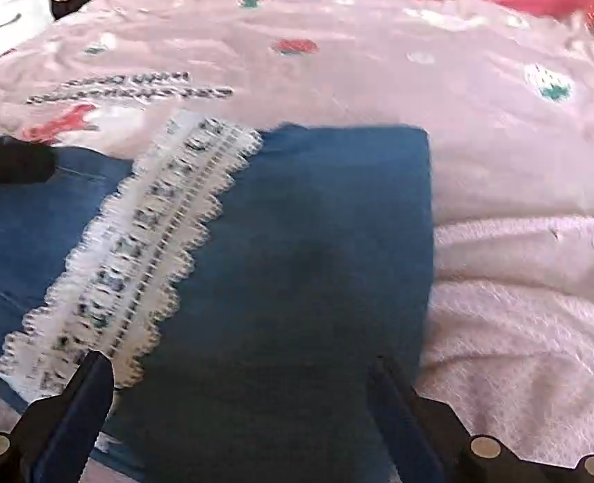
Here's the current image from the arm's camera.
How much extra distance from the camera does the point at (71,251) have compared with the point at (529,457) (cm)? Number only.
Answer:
7.7
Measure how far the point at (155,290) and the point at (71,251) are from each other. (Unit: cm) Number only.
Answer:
6.1
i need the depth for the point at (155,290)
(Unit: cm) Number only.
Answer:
19.0
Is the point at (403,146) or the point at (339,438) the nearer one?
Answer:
point at (339,438)
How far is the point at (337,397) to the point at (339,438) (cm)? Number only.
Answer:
1.6
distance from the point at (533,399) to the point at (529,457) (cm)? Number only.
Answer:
2.5
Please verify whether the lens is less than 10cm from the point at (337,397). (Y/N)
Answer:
N
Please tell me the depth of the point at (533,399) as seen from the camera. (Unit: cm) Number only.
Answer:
14.7
